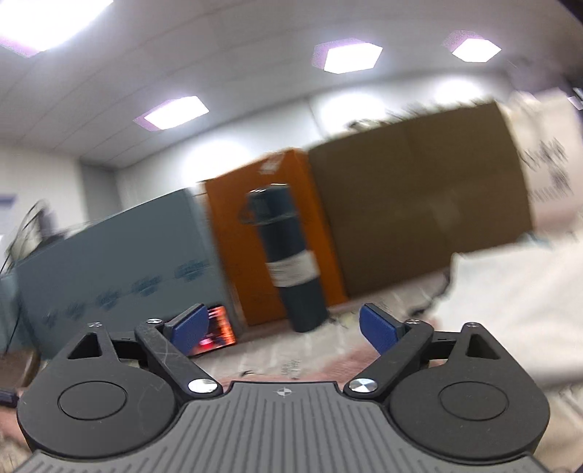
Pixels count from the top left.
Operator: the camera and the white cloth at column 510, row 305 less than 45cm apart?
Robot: yep
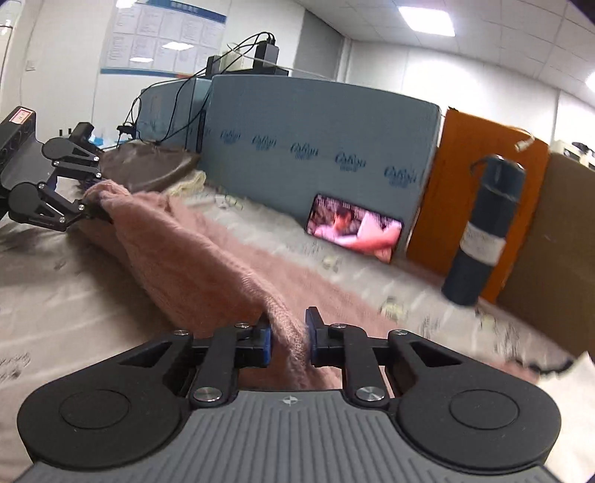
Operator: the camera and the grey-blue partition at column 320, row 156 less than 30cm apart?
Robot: nope
